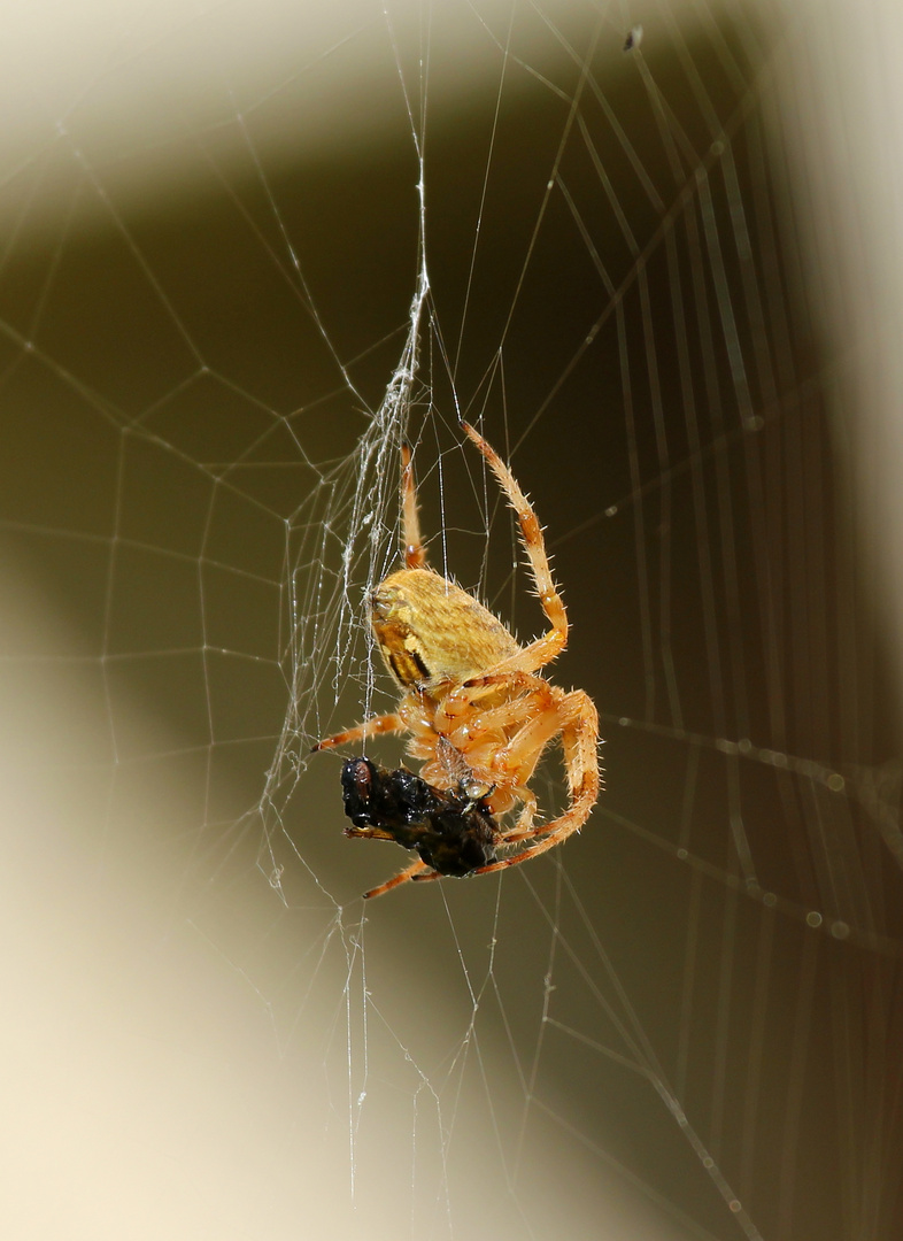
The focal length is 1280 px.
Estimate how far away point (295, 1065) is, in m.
0.07
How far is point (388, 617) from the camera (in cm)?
5.5
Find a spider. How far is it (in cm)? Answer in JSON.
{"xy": [473, 695], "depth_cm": 5.6}
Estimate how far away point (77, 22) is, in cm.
7.2
